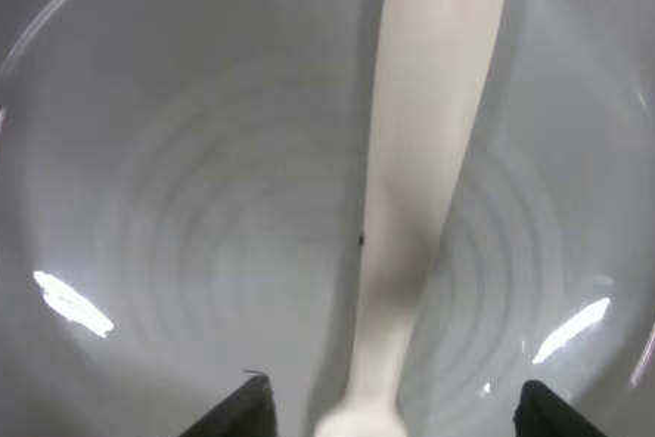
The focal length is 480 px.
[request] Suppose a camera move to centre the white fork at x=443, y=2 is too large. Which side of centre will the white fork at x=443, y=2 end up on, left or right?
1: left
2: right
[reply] 1: left
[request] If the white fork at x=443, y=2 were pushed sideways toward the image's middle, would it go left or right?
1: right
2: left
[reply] 2: left
